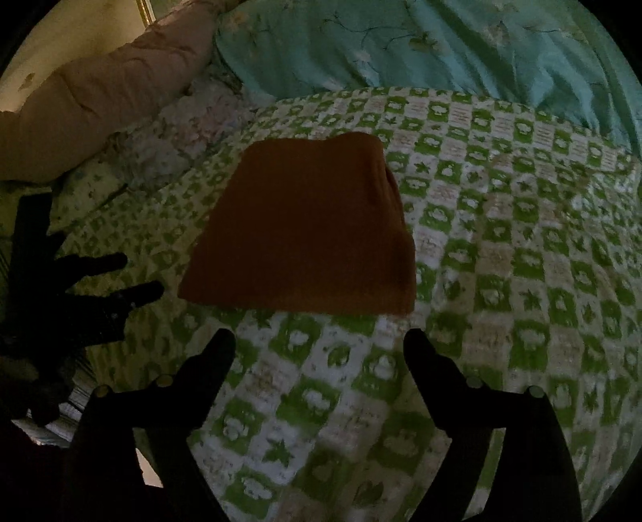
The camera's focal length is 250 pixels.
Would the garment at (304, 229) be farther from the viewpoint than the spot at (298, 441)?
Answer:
Yes
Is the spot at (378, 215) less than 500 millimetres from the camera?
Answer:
Yes
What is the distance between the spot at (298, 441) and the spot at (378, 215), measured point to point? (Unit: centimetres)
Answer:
Approx. 21.3 centimetres
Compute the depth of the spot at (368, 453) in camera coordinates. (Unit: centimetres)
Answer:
Approx. 14.0 centimetres
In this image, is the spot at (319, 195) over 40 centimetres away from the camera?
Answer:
No
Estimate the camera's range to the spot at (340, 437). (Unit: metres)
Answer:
Approx. 0.155 metres
